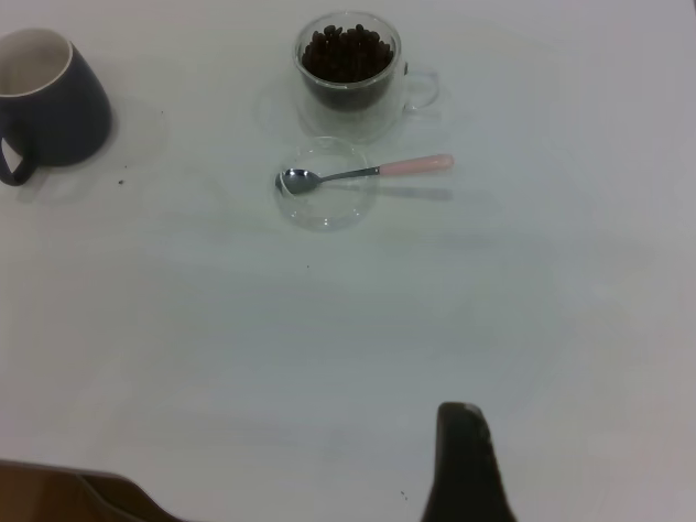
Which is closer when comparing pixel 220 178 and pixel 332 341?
pixel 332 341

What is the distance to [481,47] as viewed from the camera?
2.087ft

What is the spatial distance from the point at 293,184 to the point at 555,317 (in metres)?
0.236

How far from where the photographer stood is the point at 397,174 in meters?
0.569

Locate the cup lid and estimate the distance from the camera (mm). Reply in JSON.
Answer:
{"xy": [327, 200], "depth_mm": 559}

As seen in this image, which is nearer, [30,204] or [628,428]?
[628,428]

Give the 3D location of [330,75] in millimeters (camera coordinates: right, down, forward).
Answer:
(-14, -150, 544)

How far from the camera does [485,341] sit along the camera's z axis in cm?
49.5

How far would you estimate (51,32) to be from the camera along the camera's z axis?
537 mm

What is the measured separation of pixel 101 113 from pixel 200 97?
0.089m

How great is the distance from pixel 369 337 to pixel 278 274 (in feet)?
0.293

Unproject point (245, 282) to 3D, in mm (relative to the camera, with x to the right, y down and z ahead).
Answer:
(-81, 17, 525)

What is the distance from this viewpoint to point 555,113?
23.47 inches

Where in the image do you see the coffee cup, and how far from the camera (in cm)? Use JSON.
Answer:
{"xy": [349, 75], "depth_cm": 54.4}

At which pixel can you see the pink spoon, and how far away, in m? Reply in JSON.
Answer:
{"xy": [365, 174], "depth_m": 0.570}

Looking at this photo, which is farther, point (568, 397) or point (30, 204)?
point (30, 204)

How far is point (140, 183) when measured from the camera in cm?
57.3

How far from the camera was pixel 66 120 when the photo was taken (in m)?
0.545

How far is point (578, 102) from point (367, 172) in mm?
201

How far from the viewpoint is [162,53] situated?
0.643 metres
